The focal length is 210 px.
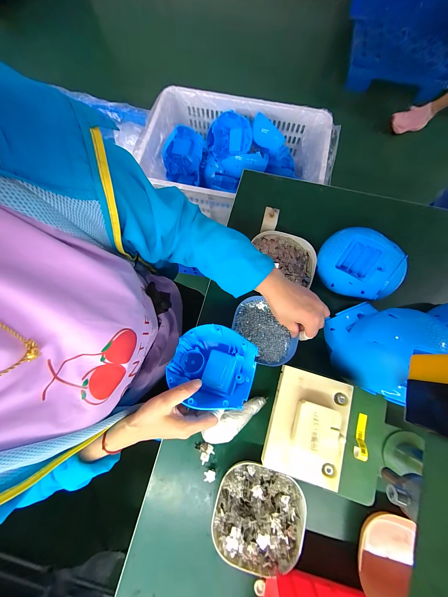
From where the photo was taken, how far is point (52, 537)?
96.9 cm

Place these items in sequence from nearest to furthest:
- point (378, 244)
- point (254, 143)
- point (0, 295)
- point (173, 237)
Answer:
1. point (0, 295)
2. point (173, 237)
3. point (378, 244)
4. point (254, 143)

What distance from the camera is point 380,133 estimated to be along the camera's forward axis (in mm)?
1461

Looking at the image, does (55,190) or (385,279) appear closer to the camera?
(55,190)

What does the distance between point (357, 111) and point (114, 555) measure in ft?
9.536

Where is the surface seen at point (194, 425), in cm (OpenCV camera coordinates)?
(-4.4, 18.6, 31.4)

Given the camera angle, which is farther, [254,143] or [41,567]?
[41,567]

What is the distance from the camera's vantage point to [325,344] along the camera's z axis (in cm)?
42.4

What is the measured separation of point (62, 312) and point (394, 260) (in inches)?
18.87

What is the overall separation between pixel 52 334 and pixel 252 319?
0.322 metres

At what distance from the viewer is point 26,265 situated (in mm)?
174

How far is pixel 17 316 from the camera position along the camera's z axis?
0.179m

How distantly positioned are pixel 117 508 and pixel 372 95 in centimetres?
299.7

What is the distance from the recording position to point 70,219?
0.662ft

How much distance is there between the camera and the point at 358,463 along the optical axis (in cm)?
33.3

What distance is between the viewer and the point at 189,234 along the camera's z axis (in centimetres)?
33.5

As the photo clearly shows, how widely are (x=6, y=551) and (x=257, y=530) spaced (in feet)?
4.390

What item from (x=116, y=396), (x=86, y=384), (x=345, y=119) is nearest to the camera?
(x=86, y=384)

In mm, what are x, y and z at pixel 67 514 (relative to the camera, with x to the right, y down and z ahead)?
(-776, 1074, 1064)

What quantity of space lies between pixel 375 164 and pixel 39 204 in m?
1.933

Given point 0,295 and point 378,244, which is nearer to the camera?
point 0,295

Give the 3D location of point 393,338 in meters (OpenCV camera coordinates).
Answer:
(0.258, 0.061, 0.325)

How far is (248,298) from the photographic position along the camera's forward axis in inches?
17.12
